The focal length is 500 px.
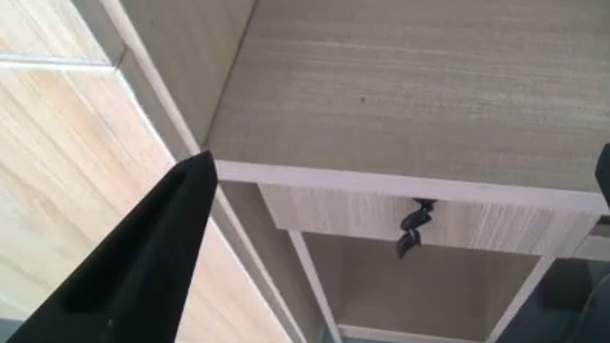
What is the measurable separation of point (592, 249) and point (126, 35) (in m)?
0.392

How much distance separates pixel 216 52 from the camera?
379mm

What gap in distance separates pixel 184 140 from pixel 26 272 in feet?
1.275

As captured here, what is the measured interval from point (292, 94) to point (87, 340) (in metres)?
0.319

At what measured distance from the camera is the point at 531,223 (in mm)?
380

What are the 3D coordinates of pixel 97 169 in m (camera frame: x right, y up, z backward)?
(-0.148, 0.001, -0.373)

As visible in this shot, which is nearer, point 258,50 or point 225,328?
point 258,50

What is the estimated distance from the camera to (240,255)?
1.595ft

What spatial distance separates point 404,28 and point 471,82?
3.14 inches

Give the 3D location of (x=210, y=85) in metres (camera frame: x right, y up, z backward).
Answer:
(-0.068, 0.062, -0.371)

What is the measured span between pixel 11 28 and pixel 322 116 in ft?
0.636

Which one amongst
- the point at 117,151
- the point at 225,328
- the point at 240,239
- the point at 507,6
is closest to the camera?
the point at 117,151

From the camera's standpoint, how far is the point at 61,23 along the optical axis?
254 millimetres

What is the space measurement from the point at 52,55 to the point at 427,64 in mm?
256

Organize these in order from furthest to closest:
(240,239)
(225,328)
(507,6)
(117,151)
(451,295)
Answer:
(451,295) > (225,328) > (240,239) > (507,6) > (117,151)

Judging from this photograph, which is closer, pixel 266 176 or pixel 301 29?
pixel 266 176

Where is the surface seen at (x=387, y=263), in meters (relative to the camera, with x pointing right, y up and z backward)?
(0.149, -0.165, -0.869)

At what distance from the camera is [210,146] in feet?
1.207

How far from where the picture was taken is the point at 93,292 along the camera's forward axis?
3.54 inches

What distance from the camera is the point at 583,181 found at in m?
0.311

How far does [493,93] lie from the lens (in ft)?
1.189

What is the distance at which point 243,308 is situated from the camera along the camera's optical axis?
62.7 cm

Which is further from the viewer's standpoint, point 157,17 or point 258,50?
point 258,50
